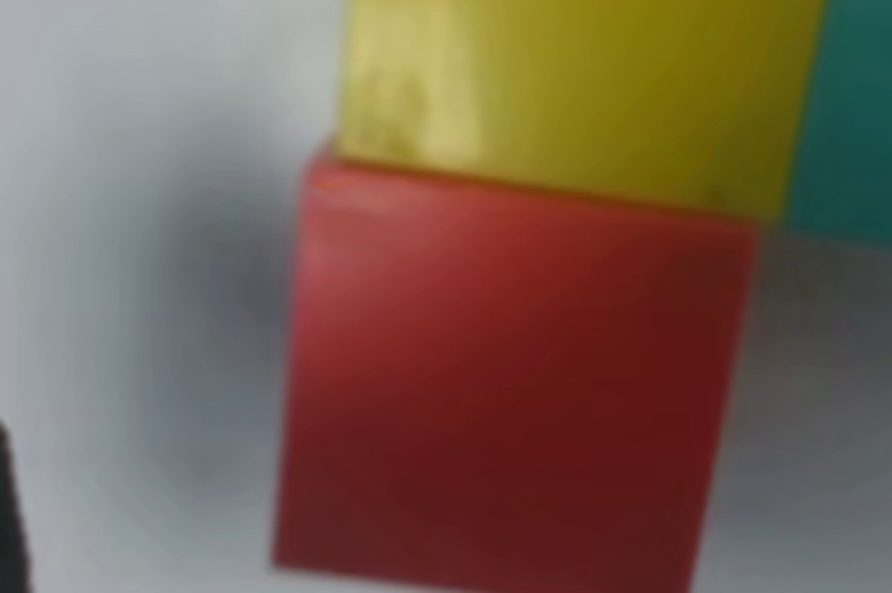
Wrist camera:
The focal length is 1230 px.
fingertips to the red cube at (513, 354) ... 0.02 m
